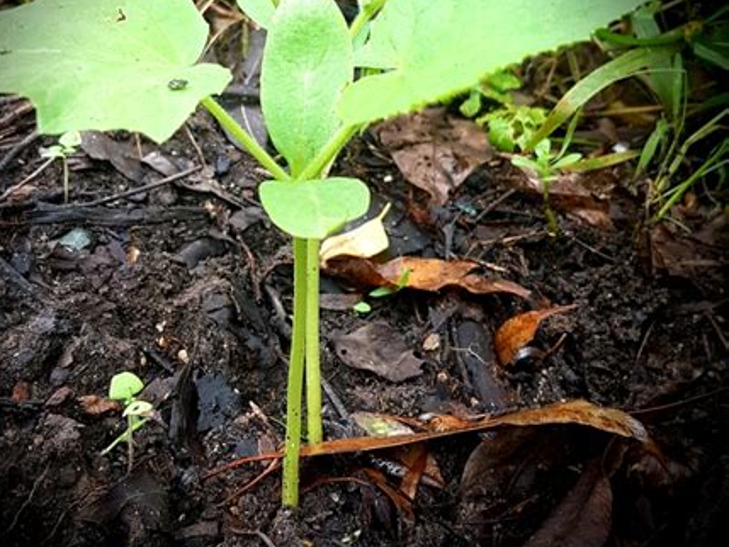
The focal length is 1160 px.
What's the grasp width for the tiny sprout near column 131, row 410 (centimetres)?
1.3

How big is the green stem near column 296, row 371 along its longest side (centimetres)?
6.7

how long the tiny sprout near column 131, row 410 is (centimetres)?
2.7

Compare the depth of the large green leaf near column 480, row 21 and the fallen leaf near column 420, row 274. Which is farther?
fallen leaf

Checking: how far is the brown dry leaf near column 491, row 423 from the fallen leaf near column 420, row 274 (centimetres)?
6.7

how long is the thing, the fallen leaf near column 420, row 274
(in centimetres)
6.6

gripper aperture needed for the green stem near column 296, row 371 (centimetres)?
0.3

